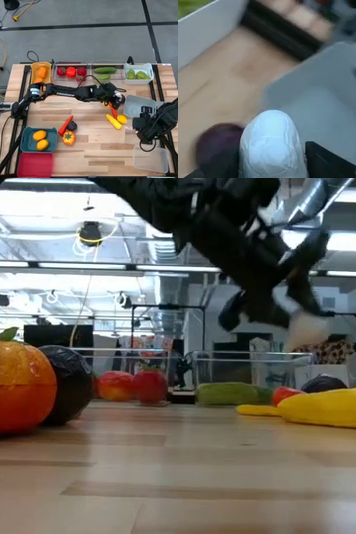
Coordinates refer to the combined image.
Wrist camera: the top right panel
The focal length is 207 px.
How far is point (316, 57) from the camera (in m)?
0.238
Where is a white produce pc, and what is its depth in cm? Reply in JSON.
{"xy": [272, 167], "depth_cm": 8.6}
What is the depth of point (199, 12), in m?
0.228
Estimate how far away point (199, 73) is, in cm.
27.9
